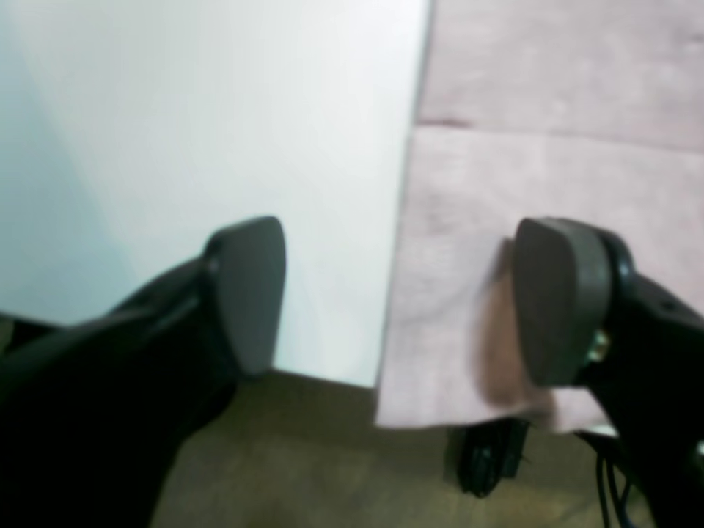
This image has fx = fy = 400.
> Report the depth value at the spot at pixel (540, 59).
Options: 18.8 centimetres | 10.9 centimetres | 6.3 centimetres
10.9 centimetres
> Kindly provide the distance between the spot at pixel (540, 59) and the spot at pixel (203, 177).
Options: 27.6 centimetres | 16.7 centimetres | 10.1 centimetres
10.1 centimetres
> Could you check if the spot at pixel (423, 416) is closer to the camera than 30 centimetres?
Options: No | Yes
Yes
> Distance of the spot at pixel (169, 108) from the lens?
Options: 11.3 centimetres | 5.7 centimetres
11.3 centimetres
